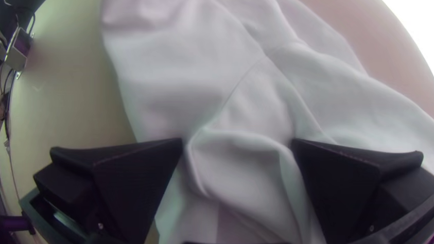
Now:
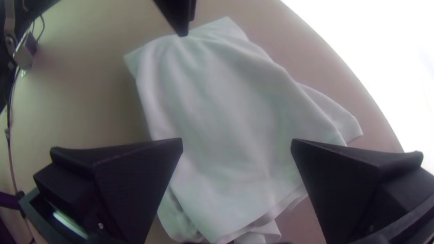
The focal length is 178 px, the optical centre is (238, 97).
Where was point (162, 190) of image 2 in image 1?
on the gripper
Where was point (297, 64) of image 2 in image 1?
[385, 55]
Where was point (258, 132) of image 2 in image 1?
hidden
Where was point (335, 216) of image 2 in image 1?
on the gripper
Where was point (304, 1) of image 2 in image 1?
out of view
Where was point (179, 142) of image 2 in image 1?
on the gripper
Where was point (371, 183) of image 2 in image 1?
on the gripper
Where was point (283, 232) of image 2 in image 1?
out of view
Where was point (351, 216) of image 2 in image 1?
on the gripper
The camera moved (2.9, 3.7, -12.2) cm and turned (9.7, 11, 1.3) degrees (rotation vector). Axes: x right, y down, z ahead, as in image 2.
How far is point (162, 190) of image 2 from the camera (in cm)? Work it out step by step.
Same point in image 1: it moves with the camera, so can't triangulate
Depth by eye ≈ 7.9 cm
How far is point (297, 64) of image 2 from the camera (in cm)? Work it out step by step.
Same point in image 1: (385, 55)
Lens distortion: too large to triangulate
Depth by eye ≈ 30.6 cm
